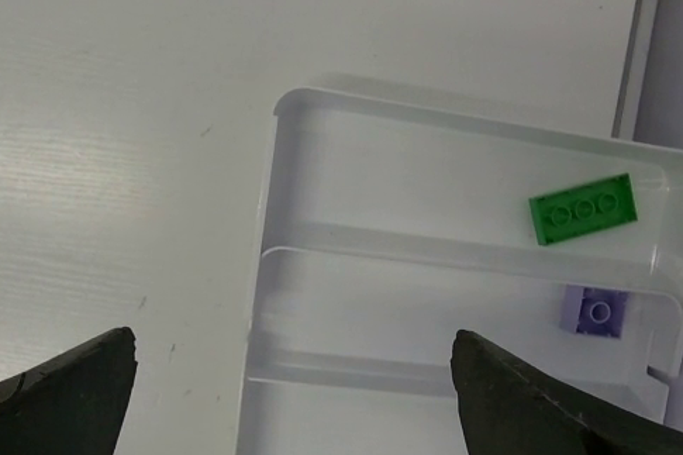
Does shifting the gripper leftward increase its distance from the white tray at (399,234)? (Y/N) Y
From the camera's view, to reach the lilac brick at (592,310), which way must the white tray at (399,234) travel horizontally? right
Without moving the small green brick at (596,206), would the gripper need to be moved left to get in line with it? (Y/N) N
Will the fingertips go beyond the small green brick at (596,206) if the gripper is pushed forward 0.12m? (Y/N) N
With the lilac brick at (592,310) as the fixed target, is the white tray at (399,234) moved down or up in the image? down
